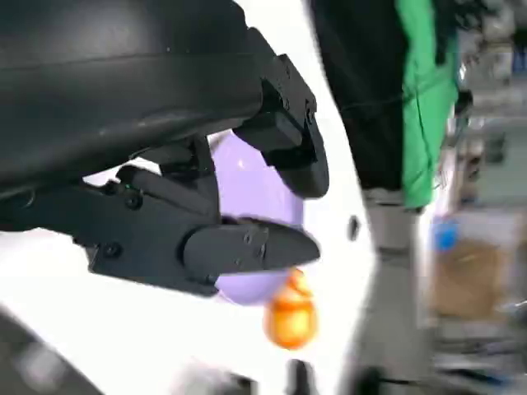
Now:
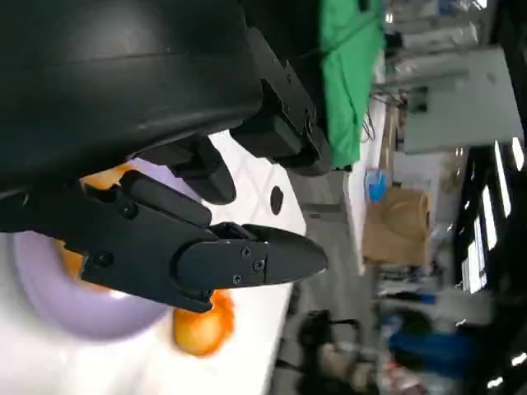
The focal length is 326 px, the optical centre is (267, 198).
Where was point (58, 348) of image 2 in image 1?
[195, 300]
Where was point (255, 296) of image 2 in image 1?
[328, 314]
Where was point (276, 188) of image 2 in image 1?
[352, 217]
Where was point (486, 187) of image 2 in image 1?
out of view
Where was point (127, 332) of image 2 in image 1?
[243, 301]
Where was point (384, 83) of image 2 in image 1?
[454, 135]
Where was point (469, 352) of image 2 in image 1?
out of view
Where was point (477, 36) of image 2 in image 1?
out of view
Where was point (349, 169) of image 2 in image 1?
[419, 211]
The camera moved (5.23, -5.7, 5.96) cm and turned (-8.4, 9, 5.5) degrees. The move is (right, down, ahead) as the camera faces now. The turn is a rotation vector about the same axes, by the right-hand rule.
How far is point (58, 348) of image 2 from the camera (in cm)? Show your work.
Match in image 1: (195, 300)
Lens distortion: small
Without the rotation = (195, 300) rotated by (8.4, -9, -5.5) degrees = (151, 262)
Shift in x = 151 − 58 = 93 px
Pixels from centre = 151 − 267 = -116 px
Depth = (focal length × move right − pixels from centre × move ahead) ÷ shift = (326 × 5.23 − (-116) × 5.96) ÷ 93 = (1704.98 − (-691.36)) ÷ 93 = 2396.34 ÷ 93 = 25.8 cm
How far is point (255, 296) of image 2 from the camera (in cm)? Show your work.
Match in image 1: (328, 314)
Lens distortion: small
Without the rotation = (328, 314) rotated by (8.4, -9, -5.5) degrees = (283, 257)
Shift in y = 257 − 296 = -39 px
Pixels from centre = 257 − 198 = 59 px
Depth = (focal length × move down − pixels from centre × move ahead) ÷ shift = (326 × (-5.7) − 59 × 5.96) ÷ (-39) = (-1858.2 − 351.64) ÷ (-39) = -2209.84 ÷ (-39) = 56.7 cm
